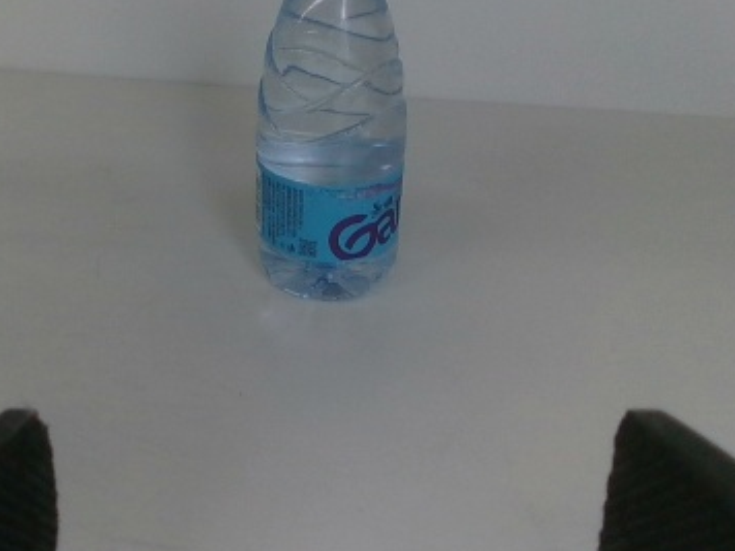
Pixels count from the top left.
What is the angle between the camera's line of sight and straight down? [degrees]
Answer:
56
